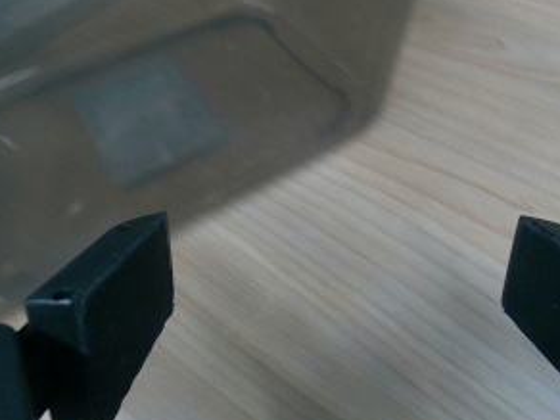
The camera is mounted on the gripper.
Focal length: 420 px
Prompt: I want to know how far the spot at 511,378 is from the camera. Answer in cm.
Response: The distance between the lens and the spot at 511,378 is 12.1 cm.

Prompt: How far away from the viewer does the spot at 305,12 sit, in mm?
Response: The spot at 305,12 sits 239 mm from the camera.

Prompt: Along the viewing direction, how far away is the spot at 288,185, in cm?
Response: The depth of the spot at 288,185 is 16.9 cm.

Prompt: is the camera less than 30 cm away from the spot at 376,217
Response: Yes.

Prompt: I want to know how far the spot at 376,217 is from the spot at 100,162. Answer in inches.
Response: The spot at 376,217 and the spot at 100,162 sit about 4.7 in from each other.

